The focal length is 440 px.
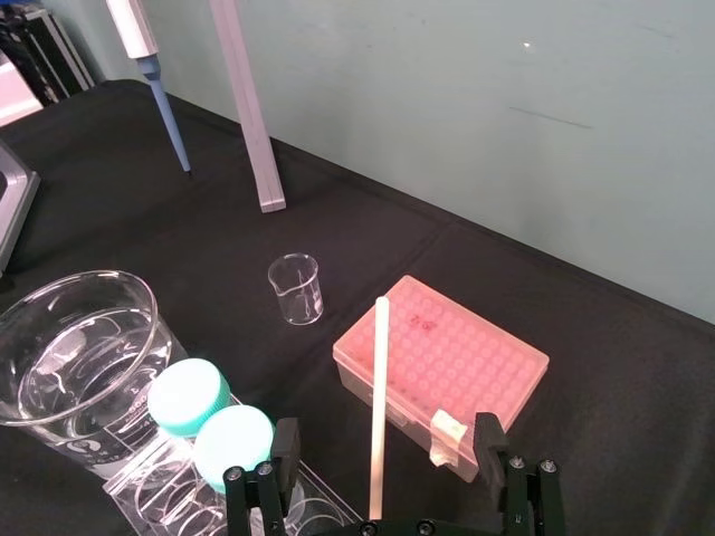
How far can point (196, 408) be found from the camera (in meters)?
0.192

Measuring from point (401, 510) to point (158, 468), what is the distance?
5.76 inches

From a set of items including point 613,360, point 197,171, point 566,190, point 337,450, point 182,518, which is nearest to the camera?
point 182,518

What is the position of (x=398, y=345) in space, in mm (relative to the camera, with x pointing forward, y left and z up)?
(293, -24, -47)

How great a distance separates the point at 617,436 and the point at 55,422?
33.3 cm

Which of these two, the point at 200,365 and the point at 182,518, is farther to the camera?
the point at 182,518

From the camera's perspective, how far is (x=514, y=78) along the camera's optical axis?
1.982ft

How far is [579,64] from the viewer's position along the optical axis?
1.779 feet

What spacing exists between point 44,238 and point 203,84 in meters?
0.774

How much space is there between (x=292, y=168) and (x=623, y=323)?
0.378 meters

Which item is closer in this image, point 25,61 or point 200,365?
point 200,365

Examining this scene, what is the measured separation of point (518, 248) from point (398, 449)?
0.221m

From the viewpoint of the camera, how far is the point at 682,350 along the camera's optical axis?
0.333 m

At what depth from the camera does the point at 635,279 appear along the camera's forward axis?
68.7cm

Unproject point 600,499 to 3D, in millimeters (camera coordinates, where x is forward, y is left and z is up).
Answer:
(272, -149, -140)

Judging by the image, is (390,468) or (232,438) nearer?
(232,438)

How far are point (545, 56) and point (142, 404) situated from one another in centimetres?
59.6

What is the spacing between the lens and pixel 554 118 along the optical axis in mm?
607

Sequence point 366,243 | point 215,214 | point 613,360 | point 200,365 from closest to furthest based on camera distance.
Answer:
1. point 200,365
2. point 613,360
3. point 366,243
4. point 215,214

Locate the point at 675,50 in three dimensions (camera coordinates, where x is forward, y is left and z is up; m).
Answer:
(0.476, -0.342, 0.245)

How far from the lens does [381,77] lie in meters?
0.743

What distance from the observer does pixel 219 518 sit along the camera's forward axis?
26.5cm

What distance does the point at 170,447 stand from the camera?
238 millimetres
